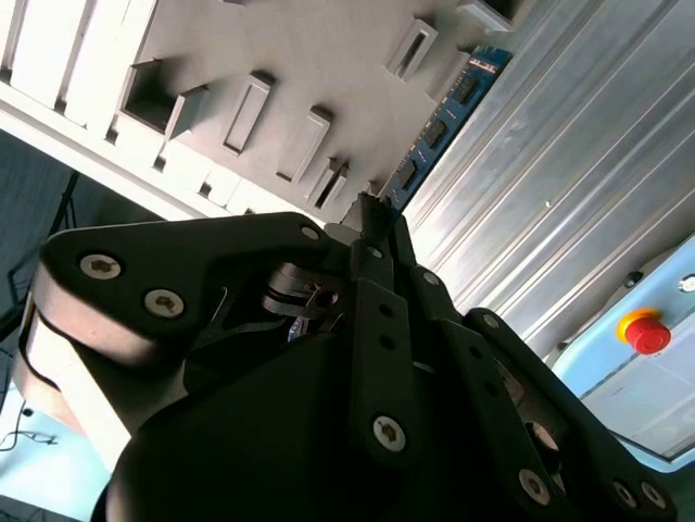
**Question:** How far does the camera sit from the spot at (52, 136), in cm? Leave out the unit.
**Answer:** 32.9

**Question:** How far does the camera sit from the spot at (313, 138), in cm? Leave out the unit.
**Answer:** 30.8

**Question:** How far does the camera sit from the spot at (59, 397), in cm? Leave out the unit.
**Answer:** 8.5

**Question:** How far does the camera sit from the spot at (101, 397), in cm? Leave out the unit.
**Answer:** 6.9

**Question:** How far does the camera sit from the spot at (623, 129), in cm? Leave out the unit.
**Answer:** 31.3

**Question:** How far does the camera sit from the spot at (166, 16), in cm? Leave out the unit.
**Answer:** 28.1

